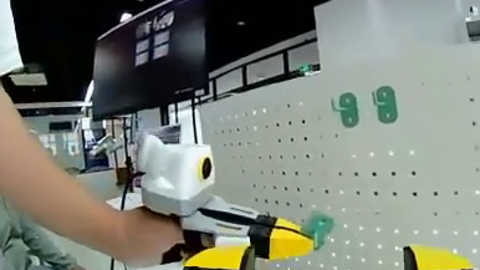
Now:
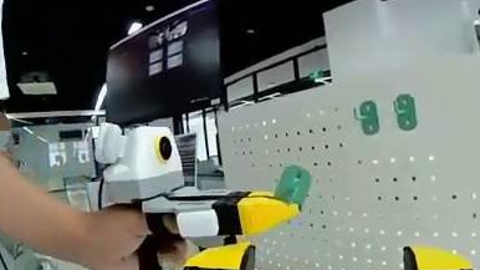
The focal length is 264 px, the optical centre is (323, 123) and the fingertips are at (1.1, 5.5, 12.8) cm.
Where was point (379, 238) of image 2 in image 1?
[358, 234]
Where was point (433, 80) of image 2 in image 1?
[418, 72]
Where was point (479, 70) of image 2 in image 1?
[464, 62]
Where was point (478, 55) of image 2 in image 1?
[464, 47]
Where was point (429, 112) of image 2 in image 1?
[411, 105]
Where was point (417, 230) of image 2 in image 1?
[396, 227]
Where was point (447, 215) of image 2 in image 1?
[428, 213]
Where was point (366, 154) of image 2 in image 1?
[345, 148]
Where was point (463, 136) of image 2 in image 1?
[445, 130]
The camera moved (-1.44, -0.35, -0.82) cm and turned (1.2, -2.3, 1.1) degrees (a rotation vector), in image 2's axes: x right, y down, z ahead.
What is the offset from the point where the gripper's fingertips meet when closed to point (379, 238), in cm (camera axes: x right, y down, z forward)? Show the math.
Same point in image 1: (358, 234)
Lens distortion: too large to triangulate
Depth ≈ 34.6 cm
Right of the camera ≈ 8.0 cm
Down from the camera ≈ 16.4 cm
Offset = (right, down, depth) - fingertips = (8.0, 16.4, 34.6) - (1.1, 5.5, 12.8) = (6.9, 10.9, 21.8) cm
Would the fingertips close on that exact spot? no
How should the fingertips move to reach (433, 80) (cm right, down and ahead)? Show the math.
Same point in image 1: (418, 72)
Lens distortion: small
With the camera's turn undone = (418, 72) rotated by (-1.2, 2.3, -1.1) degrees = (429, 75)
Parallax in y = 75 - 80 = -5 px, too small to triangulate
Depth ≈ 29.7 cm
Right of the camera ≈ 13.2 cm
Down from the camera ≈ -5.2 cm
Offset = (right, down, depth) - fingertips = (13.2, -5.2, 29.7) - (1.1, 5.5, 12.8) = (12.1, -10.7, 16.9) cm
Would the fingertips close on that exact spot? no
